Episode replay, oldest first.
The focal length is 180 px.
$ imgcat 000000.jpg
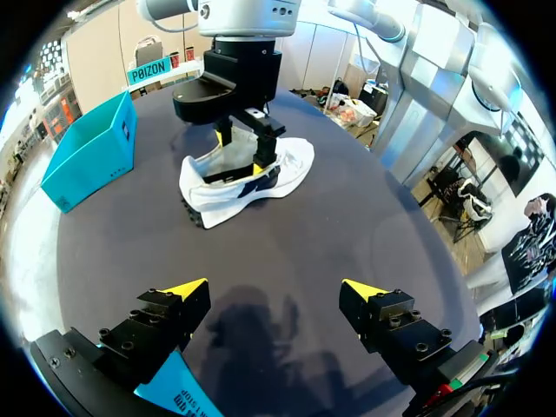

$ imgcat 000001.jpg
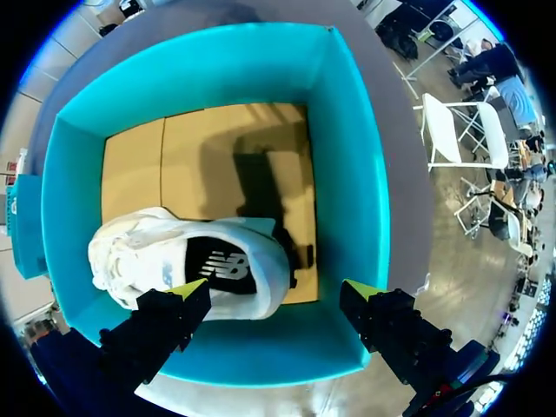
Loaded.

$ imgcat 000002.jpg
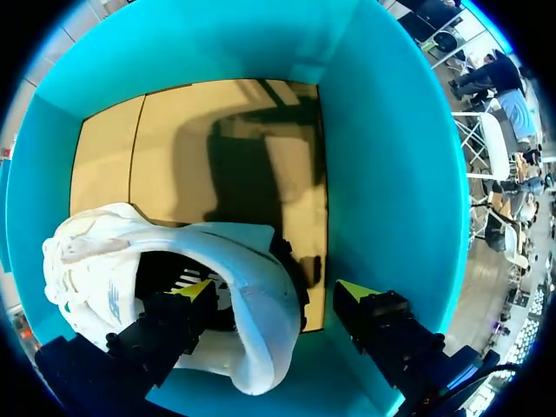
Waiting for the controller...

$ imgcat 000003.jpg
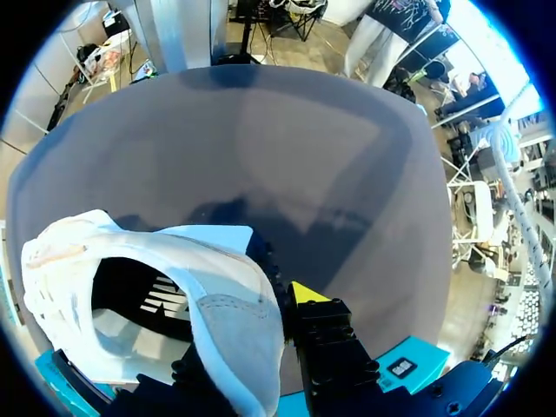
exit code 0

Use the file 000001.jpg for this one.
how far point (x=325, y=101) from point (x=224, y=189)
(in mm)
158
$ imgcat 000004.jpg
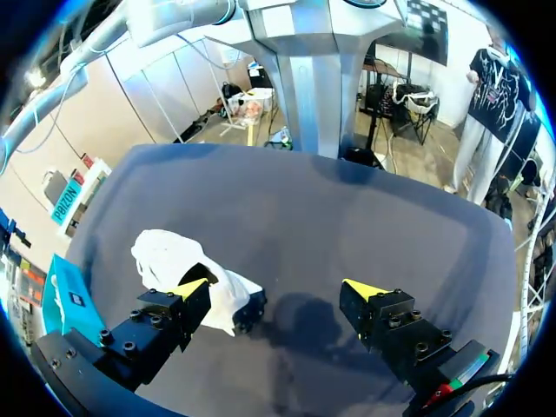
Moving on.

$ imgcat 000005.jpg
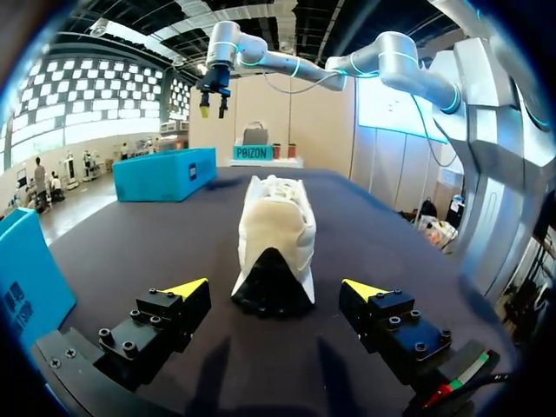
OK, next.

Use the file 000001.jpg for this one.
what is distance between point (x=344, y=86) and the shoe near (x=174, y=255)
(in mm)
189
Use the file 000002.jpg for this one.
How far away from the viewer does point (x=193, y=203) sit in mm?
160
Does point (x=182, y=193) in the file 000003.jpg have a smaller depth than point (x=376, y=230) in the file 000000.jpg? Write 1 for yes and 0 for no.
1
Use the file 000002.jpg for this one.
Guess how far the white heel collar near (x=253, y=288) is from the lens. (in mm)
69
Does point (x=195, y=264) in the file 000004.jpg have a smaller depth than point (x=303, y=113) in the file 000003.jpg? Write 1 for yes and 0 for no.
1
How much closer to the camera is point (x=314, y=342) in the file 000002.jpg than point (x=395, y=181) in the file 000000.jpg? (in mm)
292
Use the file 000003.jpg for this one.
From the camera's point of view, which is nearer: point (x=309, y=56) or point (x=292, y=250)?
point (x=292, y=250)
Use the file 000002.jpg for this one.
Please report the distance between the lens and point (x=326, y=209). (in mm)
174
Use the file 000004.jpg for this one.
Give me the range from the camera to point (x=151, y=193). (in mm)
465
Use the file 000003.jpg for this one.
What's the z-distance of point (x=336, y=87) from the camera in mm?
302
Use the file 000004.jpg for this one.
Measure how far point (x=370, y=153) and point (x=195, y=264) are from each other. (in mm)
1084
